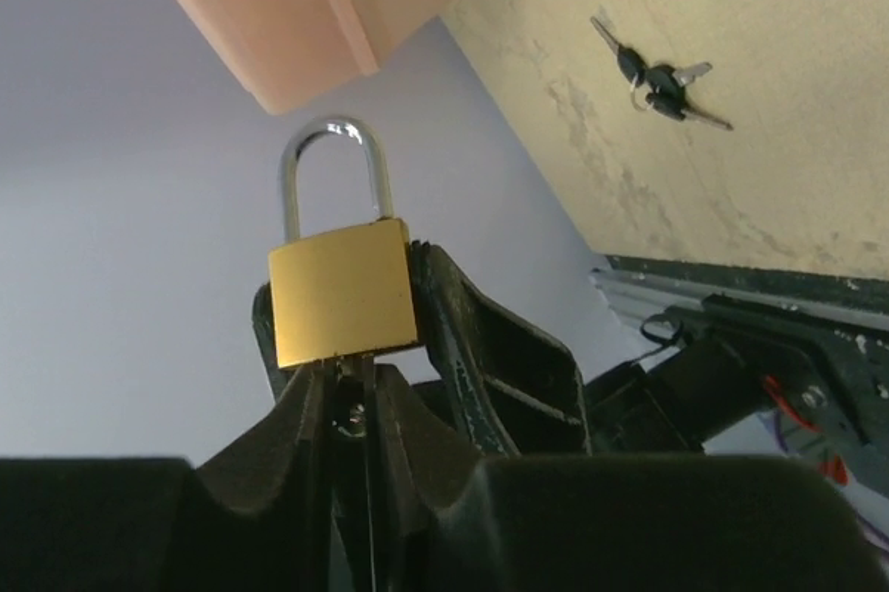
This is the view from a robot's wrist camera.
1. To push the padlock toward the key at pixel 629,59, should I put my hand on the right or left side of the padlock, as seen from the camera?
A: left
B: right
A
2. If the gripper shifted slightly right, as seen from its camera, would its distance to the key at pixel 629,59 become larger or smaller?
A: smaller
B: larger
A
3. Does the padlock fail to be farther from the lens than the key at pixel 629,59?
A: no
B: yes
B
